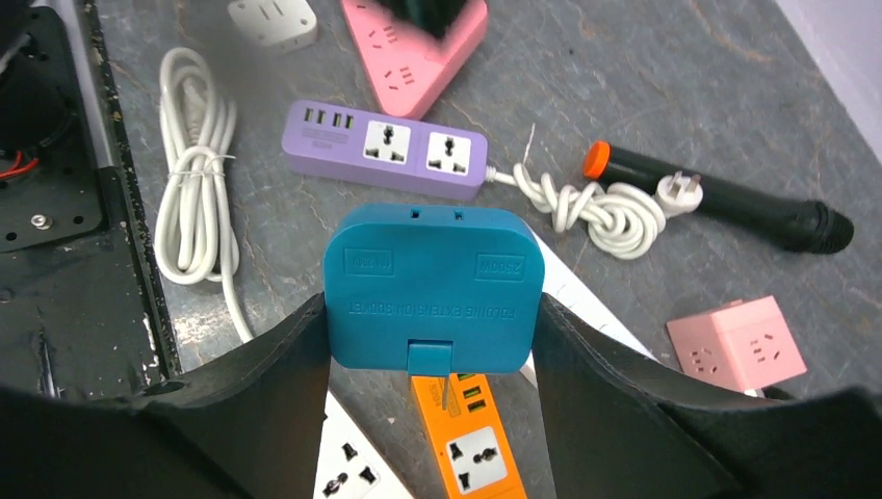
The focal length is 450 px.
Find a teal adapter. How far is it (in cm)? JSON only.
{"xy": [436, 267], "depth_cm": 12.6}
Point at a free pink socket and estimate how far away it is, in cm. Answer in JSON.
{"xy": [733, 342], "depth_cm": 32.2}
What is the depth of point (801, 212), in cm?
39.0
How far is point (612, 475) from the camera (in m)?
0.078
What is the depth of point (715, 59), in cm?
48.3
